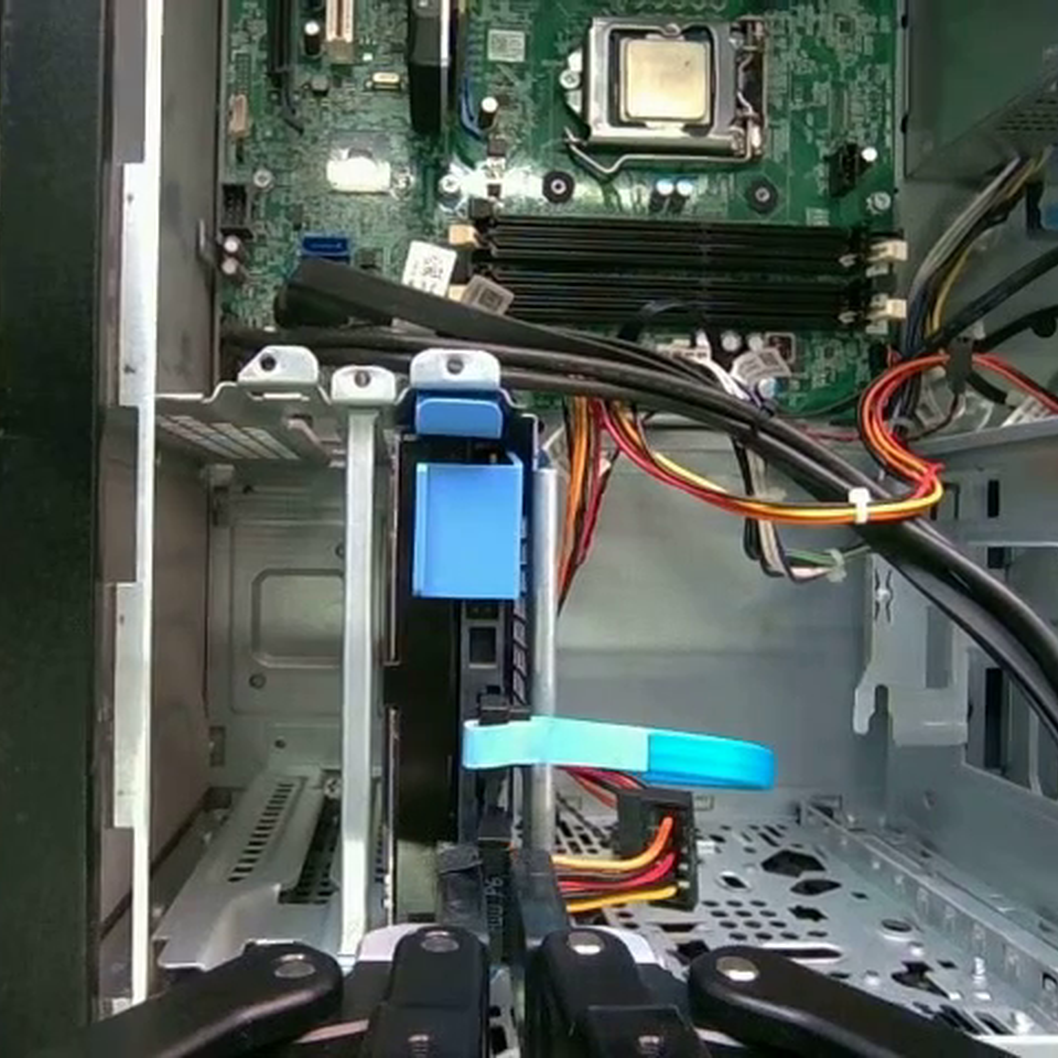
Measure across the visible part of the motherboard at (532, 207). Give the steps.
Actual size ≈ 24.4 cm
Edges: (223, 207), (895, 207)
Apparent size = 895 − 223 = 672 px
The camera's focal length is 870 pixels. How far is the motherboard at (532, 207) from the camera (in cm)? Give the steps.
Distance from the camera = focal length × actual size ÷ apparent size = 870 × 24.4 ÷ 672 = 31.6 cm
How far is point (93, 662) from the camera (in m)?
0.152
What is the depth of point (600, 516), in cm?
33.1
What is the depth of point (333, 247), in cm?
30.6
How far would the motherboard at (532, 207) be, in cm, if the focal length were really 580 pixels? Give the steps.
Distance from the camera = focal length × actual size ÷ apparent size = 580 × 24.4 ÷ 672 = 21.1 cm
